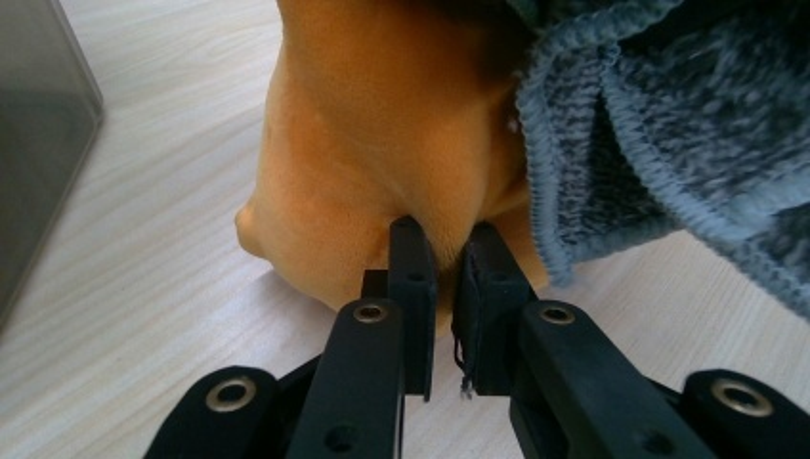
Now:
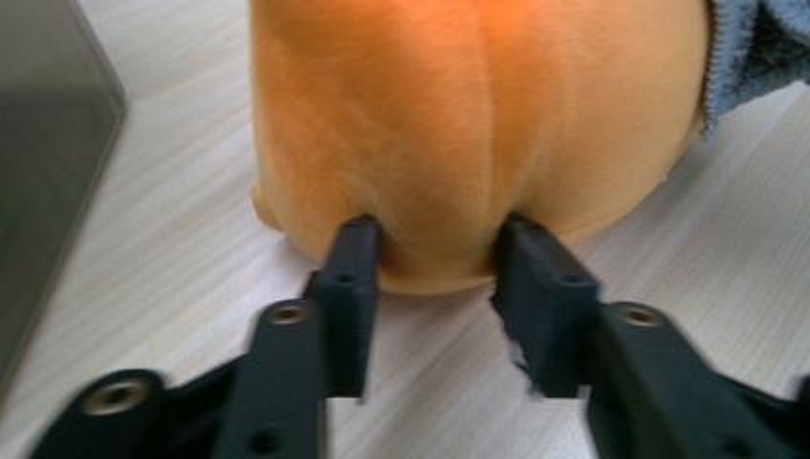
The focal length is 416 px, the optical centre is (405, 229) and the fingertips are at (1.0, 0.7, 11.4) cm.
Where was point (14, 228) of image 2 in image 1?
out of view
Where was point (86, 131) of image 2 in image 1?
[61, 136]
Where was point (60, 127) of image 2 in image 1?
[36, 133]
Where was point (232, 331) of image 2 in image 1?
[200, 346]
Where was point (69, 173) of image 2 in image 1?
[42, 178]
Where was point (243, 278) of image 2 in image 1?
[214, 294]
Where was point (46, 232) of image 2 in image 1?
[16, 238]
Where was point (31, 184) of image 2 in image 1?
[4, 190]
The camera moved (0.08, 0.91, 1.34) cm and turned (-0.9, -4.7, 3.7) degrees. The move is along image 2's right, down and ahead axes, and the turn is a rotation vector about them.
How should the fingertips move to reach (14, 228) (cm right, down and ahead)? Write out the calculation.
Match in image 1: out of view, so can't triangulate
Depth ≈ 13.7 cm
Right of the camera = (x - centre x) * depth / focal length = (14 - 405) * 13.7 / 416 = -12.9 cm
Down from the camera = (y - centre y) * depth / focal length = (228 - 229) * 13.7 / 416 = 0.0 cm
Offset = (right, down, depth) - fingertips = (-12.9, 0.0, 13.7) - (1.0, 0.7, 11.4) = (-13.9, -0.7, 2.3) cm
Would the fingertips close on that exact spot? no
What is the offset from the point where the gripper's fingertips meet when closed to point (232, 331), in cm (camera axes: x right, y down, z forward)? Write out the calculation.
Match in image 1: (200, 346)
Lens distortion: small
Without the rotation = (200, 346) rotated by (0.9, 4.7, -3.7) degrees = (249, 346)
Shift in x = 249 - 232 = 17 px
Pixels from centre = 249 - 405 = -156 px
Depth = (focal length * move right - pixels from centre * move ahead) / shift = (416 * 0.08 - (-156) * 1.34) / 17 = (33.28 - (-209.04)) / 17 = 242.32 / 17 = 14.3 cm
Right of the camera = (x - centre x) * depth / focal length = (232 - 405) * 14.3 / 416 = -5.9 cm
Down from the camera = (y - centre y) * depth / focal length = (331 - 229) * 14.3 / 416 = 3.5 cm
Offset = (right, down, depth) - fingertips = (-5.9, 3.5, 14.3) - (1.0, 0.7, 11.4) = (-6.9, 2.8, 2.9) cm
Would the fingertips close on that exact spot? no
